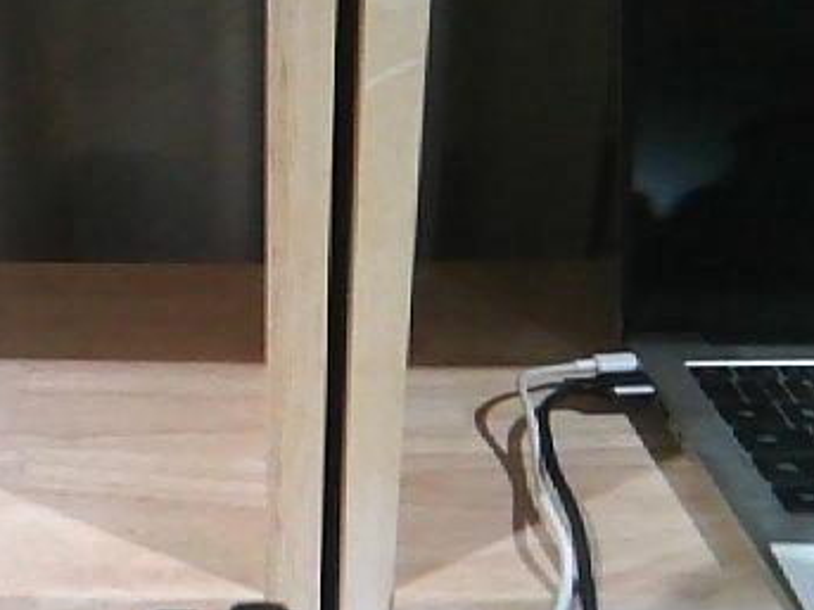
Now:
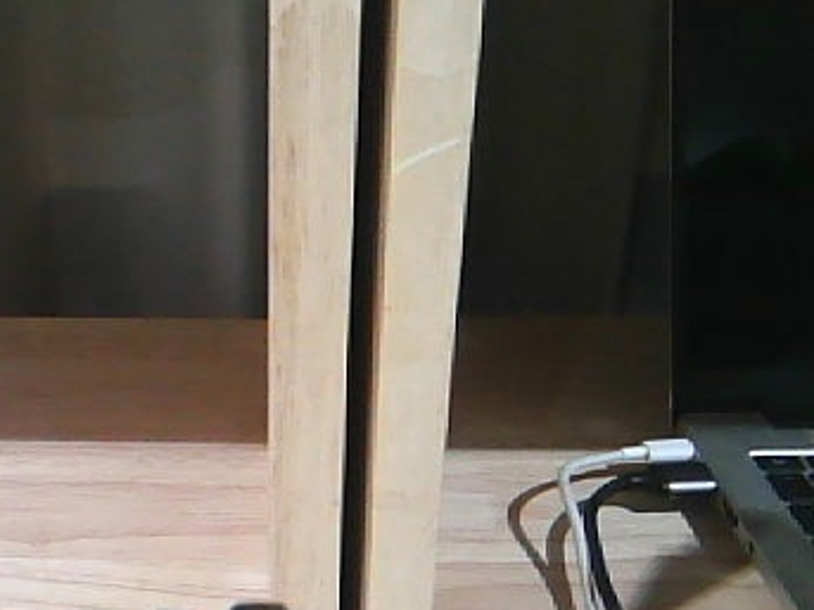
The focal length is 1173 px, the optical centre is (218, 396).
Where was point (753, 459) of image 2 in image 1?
[688, 368]
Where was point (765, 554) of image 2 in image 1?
[691, 442]
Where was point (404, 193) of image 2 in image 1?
[373, 106]
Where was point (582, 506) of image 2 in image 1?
[538, 409]
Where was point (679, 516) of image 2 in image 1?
[623, 416]
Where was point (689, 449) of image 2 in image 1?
[633, 361]
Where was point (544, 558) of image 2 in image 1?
[504, 450]
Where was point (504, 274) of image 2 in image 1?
[484, 228]
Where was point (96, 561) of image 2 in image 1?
[119, 451]
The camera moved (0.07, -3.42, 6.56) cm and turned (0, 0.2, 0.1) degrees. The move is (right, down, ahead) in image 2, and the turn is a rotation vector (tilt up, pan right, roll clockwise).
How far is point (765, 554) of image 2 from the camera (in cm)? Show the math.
Same point in image 1: (691, 442)
Lens distortion: small
Corrected for the turn = (691, 442) rotated by (0, -0.2, -0.1) degrees = (686, 441)
Parallax in y = 441 - 554 = -113 px
Pixels from centre = 441 - 396 = 45 px
Depth = (focal length · move down - pixels from centre · move ahead) / parallax = (1173 · (-3.42) - 45 · 6.56) / (-113) = (-4011.66 - 295.2) / (-113) = -4306.86 / (-113) = 38.1 cm
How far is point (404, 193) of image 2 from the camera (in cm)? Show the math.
Same point in image 1: (373, 106)
Lens distortion: small
Corrected for the turn = (373, 106) rotated by (0, -0.2, -0.1) degrees = (368, 106)
Parallax in y = 106 - 193 = -87 px
Pixels from centre = 106 - 396 = -290 px
Depth = (focal length · move down - pixels from centre · move ahead) / parallax = (1173 · (-3.42) - (-290) · 6.56) / (-87) = (-4011.66 - (-1902.4)) / (-87) = -2109.26 / (-87) = 24.2 cm
